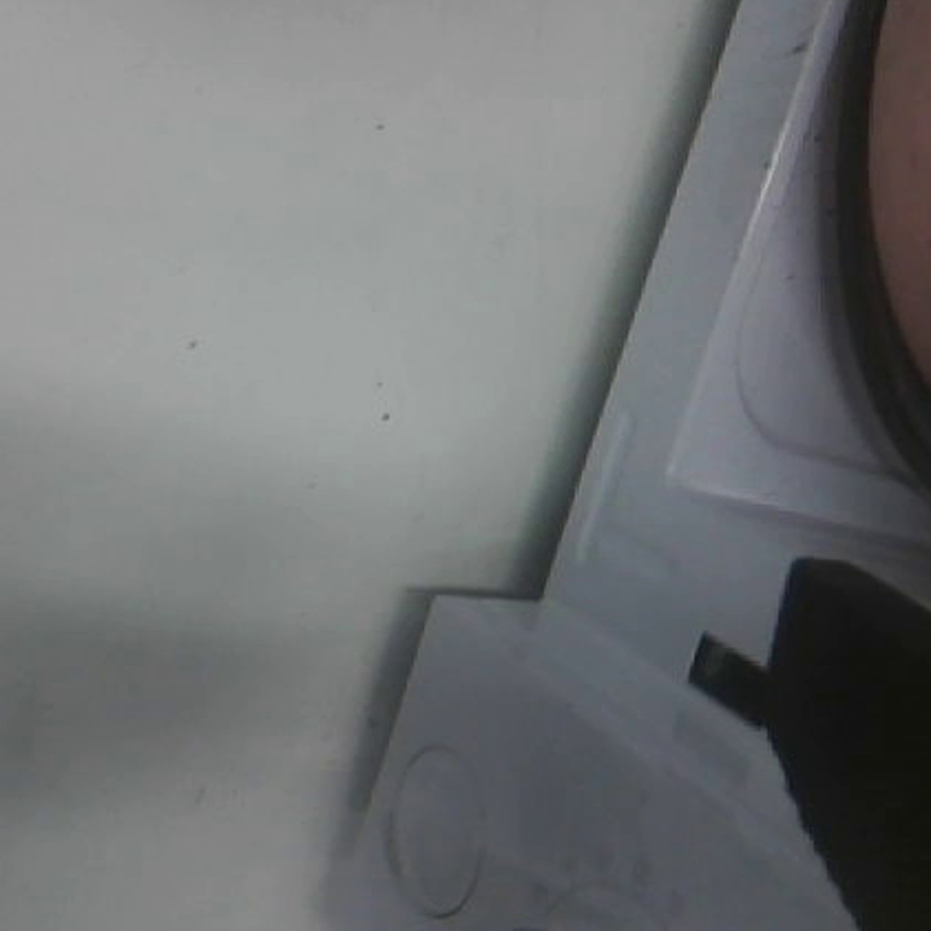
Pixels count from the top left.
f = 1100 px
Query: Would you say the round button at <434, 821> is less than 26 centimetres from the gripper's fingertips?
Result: yes
